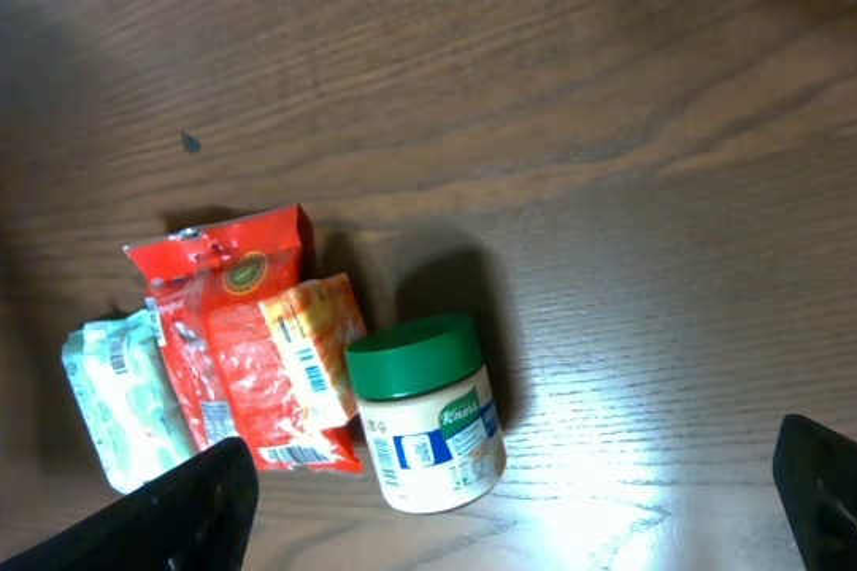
If one arm comes in from the left edge of the photo and another from the right, which arm is farther from the green packet at (113, 364), right or left?

Right.

Suppose the green packet at (113, 364) and the green-lidded jar were shifted, keeping their distances from the camera, so it looked straight through both. Which would be at the back, the green-lidded jar or the green packet at (113, 364)?

The green packet.

To retreat from the green packet at (113, 364), should a gripper at the image's centre head left or right in the picture?

Right.

